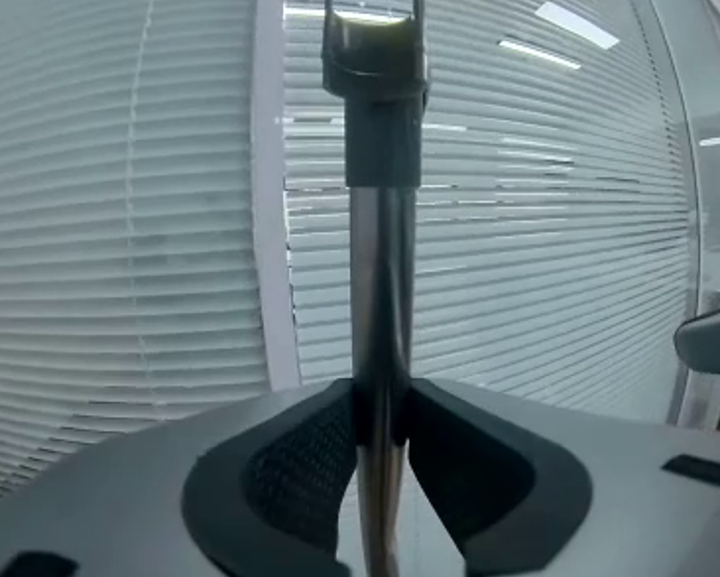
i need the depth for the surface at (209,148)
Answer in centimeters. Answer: 26.2 cm
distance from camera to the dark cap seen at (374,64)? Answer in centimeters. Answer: 6.2 cm
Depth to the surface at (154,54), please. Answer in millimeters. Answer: 226 mm
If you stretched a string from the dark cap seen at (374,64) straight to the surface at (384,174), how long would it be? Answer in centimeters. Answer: 3.0 cm
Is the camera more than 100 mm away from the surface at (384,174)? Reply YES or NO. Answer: NO
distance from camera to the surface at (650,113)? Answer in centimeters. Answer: 38.0 cm
